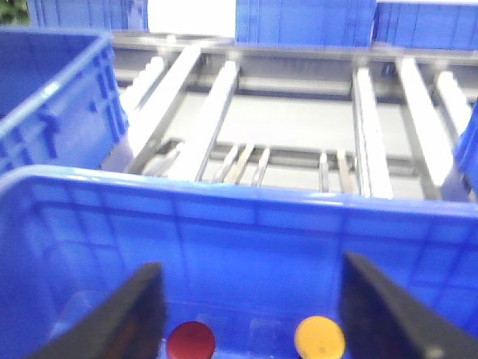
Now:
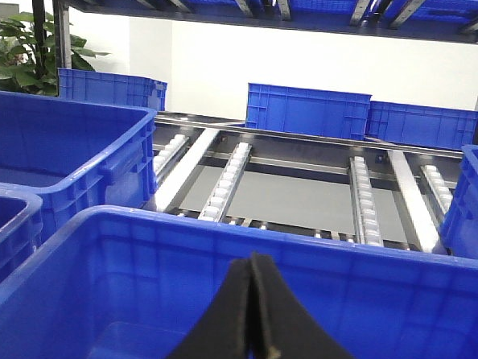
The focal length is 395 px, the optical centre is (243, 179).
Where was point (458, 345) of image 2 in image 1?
[474, 302]
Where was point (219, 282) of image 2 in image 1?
[187, 246]
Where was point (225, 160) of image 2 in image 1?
[210, 84]
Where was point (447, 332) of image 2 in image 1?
[462, 290]
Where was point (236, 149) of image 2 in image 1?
[222, 70]
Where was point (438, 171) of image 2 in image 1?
[454, 78]
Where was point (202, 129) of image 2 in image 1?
[179, 52]
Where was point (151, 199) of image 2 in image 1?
[123, 140]
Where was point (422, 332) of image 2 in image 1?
[431, 290]
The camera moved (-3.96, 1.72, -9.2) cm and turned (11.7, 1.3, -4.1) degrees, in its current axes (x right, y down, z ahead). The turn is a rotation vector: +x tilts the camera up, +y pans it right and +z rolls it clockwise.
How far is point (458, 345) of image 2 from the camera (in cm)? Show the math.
Same point in image 1: (474, 302)
Lens distortion: small
With the camera's turn undone = (474, 302) rotated by (-11.7, -1.3, 4.1) degrees = (470, 413)
Shift in y = 413 - 345 = 68 px
Pixels from centre = 413 - 179 = 234 px
Depth = (focal length * move down - pixels from centre * move ahead) / shift = (395 * 1.72 - 234 * (-9.2)) / 68 = (679.4 - (-2152.8)) / 68 = 2832.2 / 68 = 41.6 cm
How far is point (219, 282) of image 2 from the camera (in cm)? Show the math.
Same point in image 1: (187, 246)
Lens distortion: small
With the camera's turn undone = (187, 246) rotated by (-11.7, -1.3, 4.1) degrees = (166, 329)
Shift in x = 166 - 219 = -53 px
Pixels from centre = 166 - 243 = -77 px
Depth = (focal length * move right - pixels from centre * move ahead) / shift = (395 * (-3.96) - (-77) * (-9.2)) / (-53) = (-1564.2 - 708.4) / (-53) = -2272.6 / (-53) = 42.9 cm
